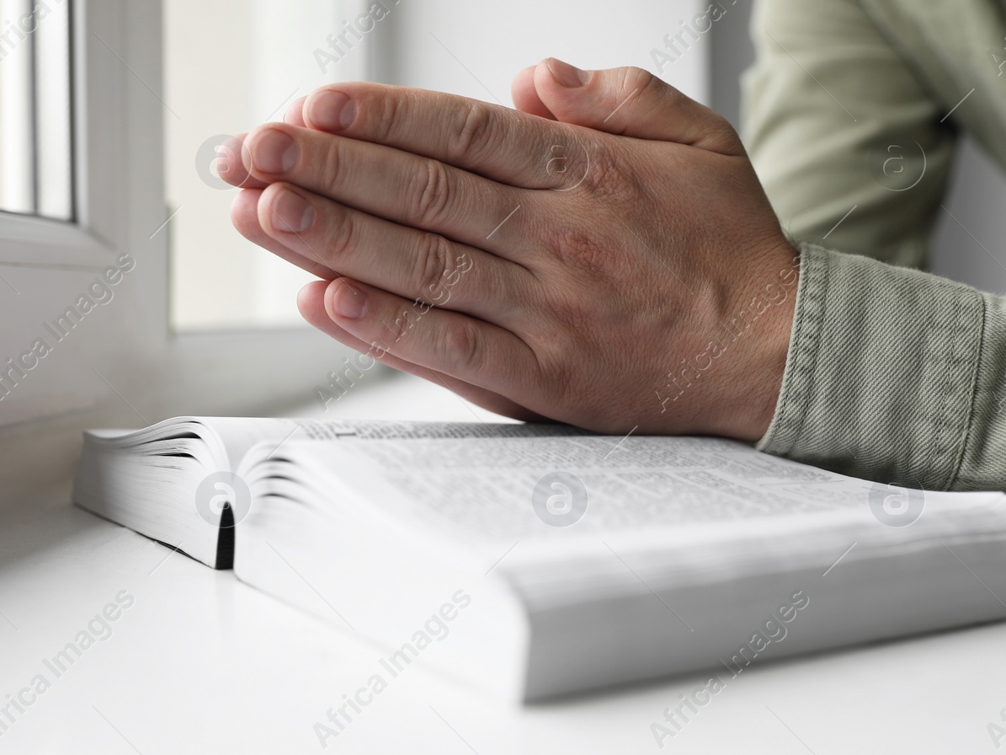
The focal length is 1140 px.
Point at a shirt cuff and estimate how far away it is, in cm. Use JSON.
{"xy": [879, 370], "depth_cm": 38.8}
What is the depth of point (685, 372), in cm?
41.3
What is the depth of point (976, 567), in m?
0.303
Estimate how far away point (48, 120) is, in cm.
52.2
